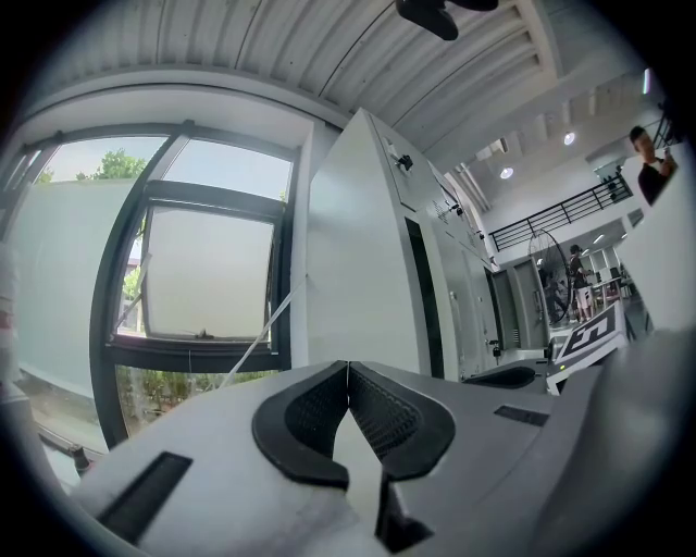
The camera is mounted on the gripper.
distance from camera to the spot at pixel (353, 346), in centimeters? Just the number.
31.9
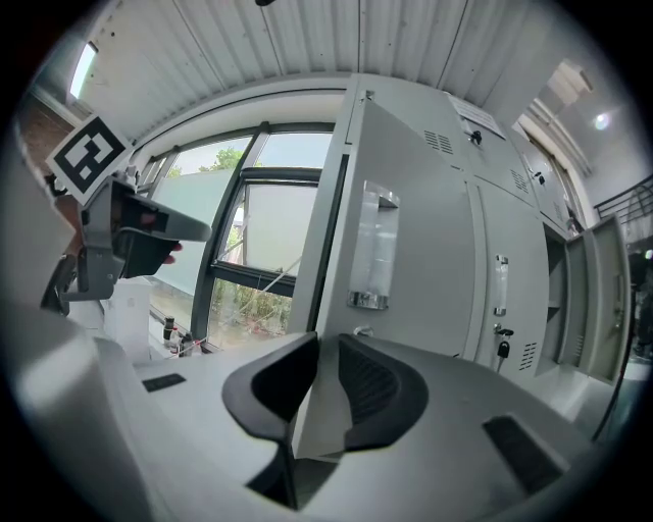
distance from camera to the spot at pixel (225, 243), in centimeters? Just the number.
112.4
